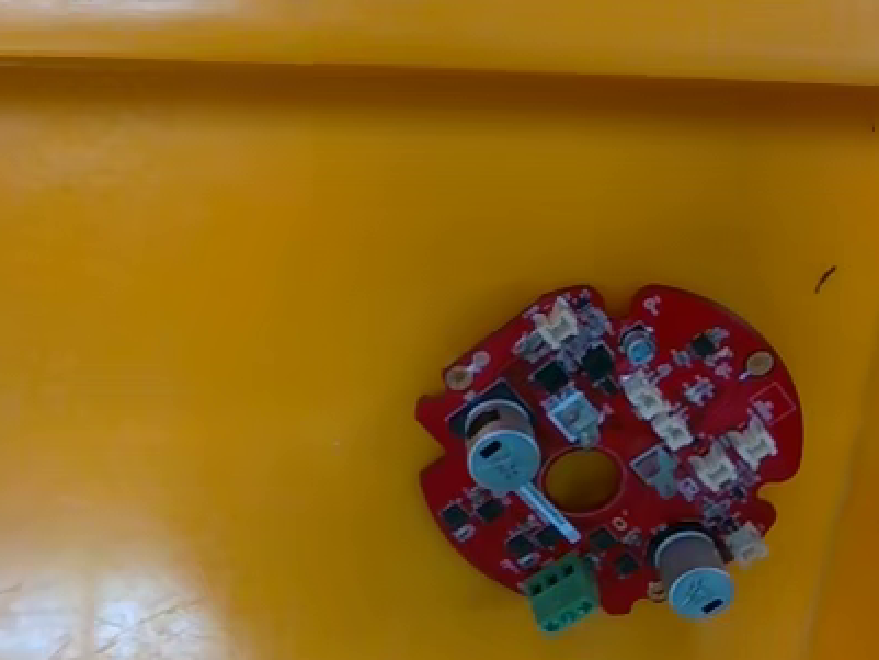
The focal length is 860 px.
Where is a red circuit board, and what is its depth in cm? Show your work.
Location: (709, 373)
Edge pixels: (438, 521), (781, 364)
Span in the image = √((781 − 438)² + (521 − 364)²) = 377 px
True span ≈ 9.1 cm
Distance from the camera = focal length × true span ÷ span in the image = 860 × 9.1 ÷ 377 = 20.8 cm
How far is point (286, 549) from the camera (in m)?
0.217
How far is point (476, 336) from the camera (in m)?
0.203
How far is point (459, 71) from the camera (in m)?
0.122
